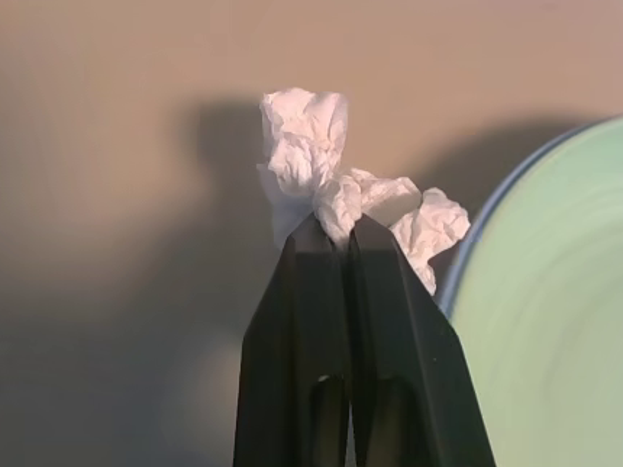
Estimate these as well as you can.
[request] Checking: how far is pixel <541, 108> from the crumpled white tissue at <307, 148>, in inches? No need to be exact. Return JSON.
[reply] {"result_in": 4}
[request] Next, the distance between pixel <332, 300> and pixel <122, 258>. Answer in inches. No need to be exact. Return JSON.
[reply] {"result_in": 3}
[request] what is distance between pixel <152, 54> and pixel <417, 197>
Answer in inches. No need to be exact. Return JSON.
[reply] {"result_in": 4}
